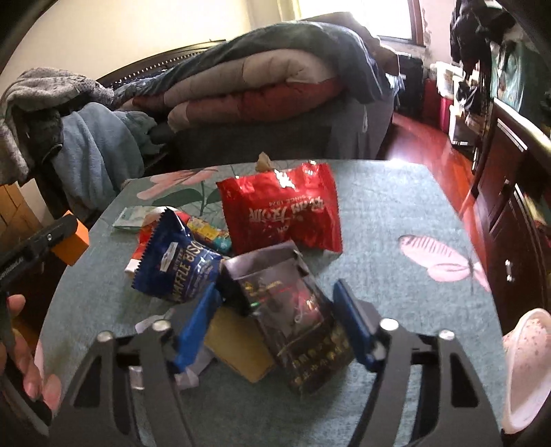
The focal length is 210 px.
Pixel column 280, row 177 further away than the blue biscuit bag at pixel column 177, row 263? Yes
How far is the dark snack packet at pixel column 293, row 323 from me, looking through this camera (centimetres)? 10.1 centimetres
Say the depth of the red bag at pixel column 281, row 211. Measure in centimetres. 16.7 centimetres
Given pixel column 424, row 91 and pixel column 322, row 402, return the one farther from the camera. Pixel column 424, row 91
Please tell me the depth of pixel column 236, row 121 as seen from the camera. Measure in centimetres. 46.6 centimetres
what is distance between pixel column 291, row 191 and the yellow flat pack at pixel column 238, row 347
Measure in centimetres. 12.6 centimetres
